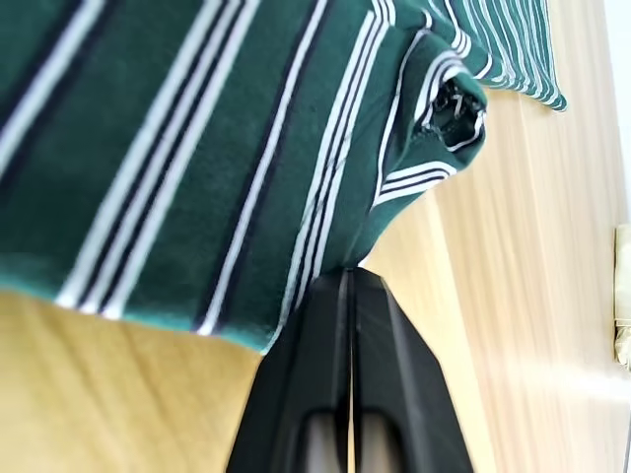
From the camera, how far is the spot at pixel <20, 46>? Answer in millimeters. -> Approximately 59mm.
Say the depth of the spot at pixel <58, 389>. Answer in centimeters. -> The camera is 7.2cm from the spot at pixel <58, 389>.
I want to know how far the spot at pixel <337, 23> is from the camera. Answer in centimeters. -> Depth: 9.5cm.
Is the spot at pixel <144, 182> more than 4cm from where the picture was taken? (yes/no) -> Yes
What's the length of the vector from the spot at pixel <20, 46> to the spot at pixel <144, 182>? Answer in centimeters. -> approx 3.4cm
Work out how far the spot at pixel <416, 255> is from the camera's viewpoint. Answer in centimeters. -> Approximately 14.3cm.
